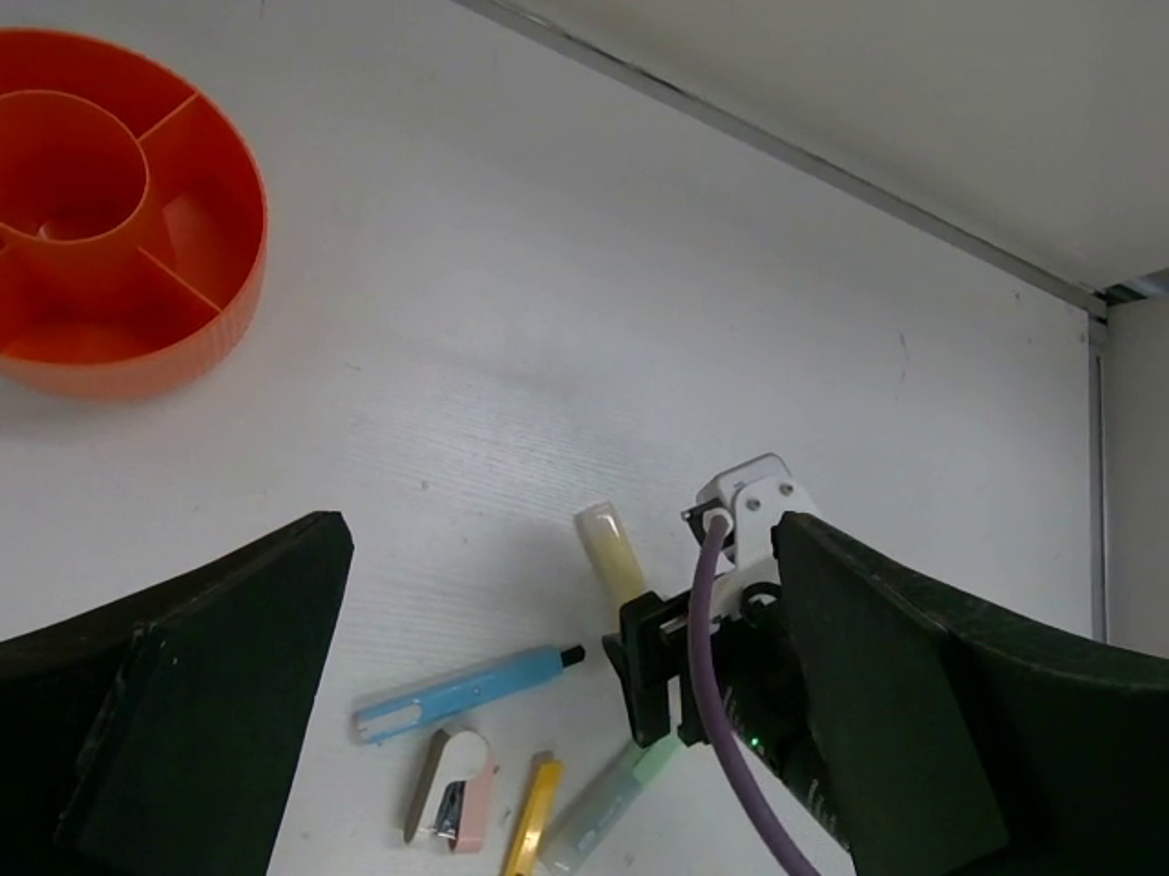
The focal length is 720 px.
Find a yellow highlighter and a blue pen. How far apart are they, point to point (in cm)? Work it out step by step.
Yellow highlighter: at (525, 838), depth ≈ 41.5 cm
Blue pen: at (435, 701), depth ≈ 40.5 cm
Gap across the image ≈ 9.8 cm
Depth gap = 41.5 - 40.5 = 1.0 cm
Total distance = √(gap across the image² + depth gap²) = √(9.8² + 1.0²) = 9.9 cm
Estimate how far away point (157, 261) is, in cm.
30.1
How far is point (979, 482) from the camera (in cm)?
64.1
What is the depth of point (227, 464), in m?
0.39
